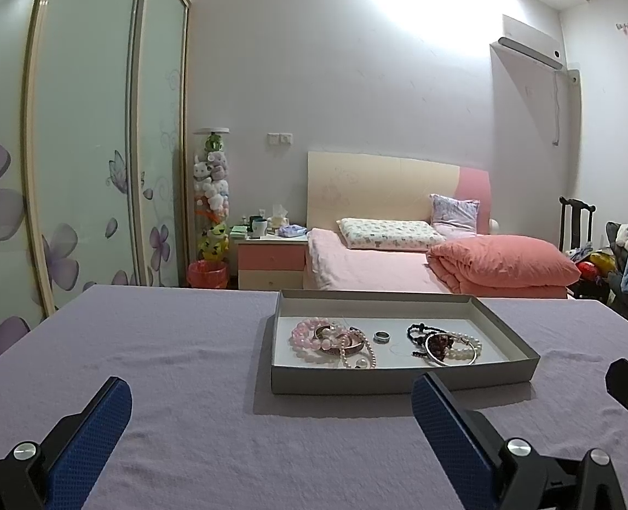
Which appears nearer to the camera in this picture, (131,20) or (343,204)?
(131,20)

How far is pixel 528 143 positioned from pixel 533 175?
0.285 m

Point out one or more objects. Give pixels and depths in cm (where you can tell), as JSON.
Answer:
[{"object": "purple tablecloth", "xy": [251, 473], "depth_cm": 21.4}, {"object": "nightstand", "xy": [270, 260], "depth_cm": 212.6}, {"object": "small ring", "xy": [381, 337]}, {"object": "pink bed", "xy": [410, 265], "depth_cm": 176.5}, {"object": "shallow grey box tray", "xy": [399, 381], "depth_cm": 31.4}, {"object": "pearl strand", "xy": [462, 352]}]

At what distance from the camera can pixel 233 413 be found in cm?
27.9

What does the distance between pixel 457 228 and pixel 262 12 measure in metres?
2.114

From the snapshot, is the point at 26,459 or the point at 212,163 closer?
the point at 26,459

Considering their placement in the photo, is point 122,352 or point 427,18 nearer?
point 122,352

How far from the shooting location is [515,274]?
1.279 m

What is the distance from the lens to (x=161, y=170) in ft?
5.871

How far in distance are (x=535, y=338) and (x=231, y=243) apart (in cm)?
199.2

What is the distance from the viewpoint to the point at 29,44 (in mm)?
525

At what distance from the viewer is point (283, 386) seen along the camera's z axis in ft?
1.013

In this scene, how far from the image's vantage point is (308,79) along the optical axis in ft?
7.125

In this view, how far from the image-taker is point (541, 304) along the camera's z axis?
0.583m

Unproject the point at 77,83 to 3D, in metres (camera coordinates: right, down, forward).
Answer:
(-0.796, -0.631, 0.856)

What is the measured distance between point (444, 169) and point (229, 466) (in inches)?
99.22

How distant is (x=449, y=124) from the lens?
7.659ft

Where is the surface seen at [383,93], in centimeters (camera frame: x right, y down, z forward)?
(53.2, -117.5, 224.0)
